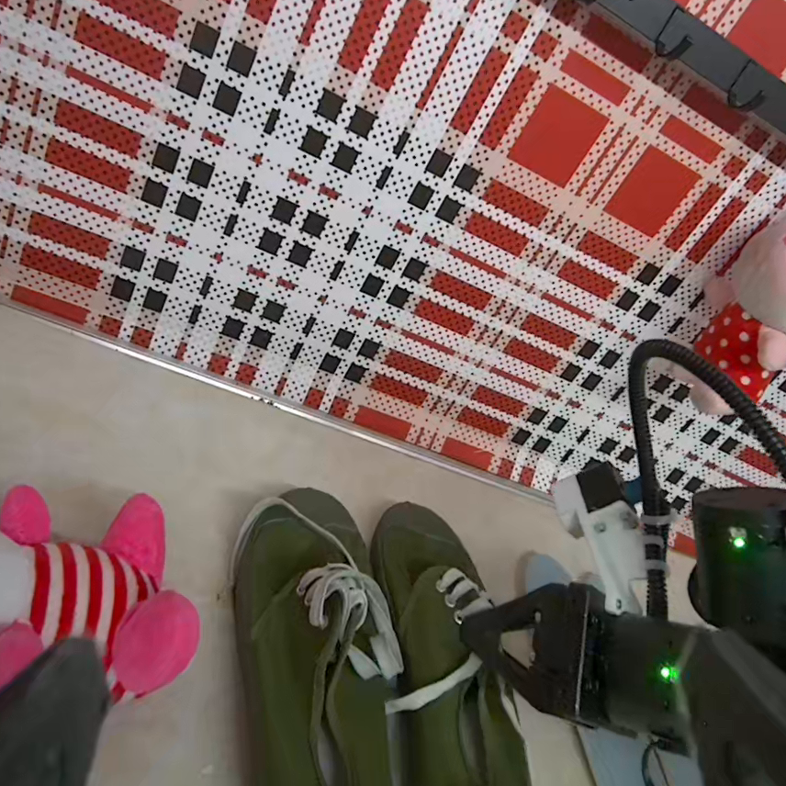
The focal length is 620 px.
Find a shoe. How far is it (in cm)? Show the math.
Location: (317, 643)
Endpoints: (243, 690), (391, 678)
Size in pixels = √((391 - 243)² + (690 - 678)²) = 148 px
Physical size ≈ 9.1 cm
Depth = focal length · physical size / size in pixels = 620 · 9.1 / 148 = 38.1 cm
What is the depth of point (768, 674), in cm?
8.0
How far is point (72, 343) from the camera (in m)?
0.55
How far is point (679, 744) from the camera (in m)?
0.33
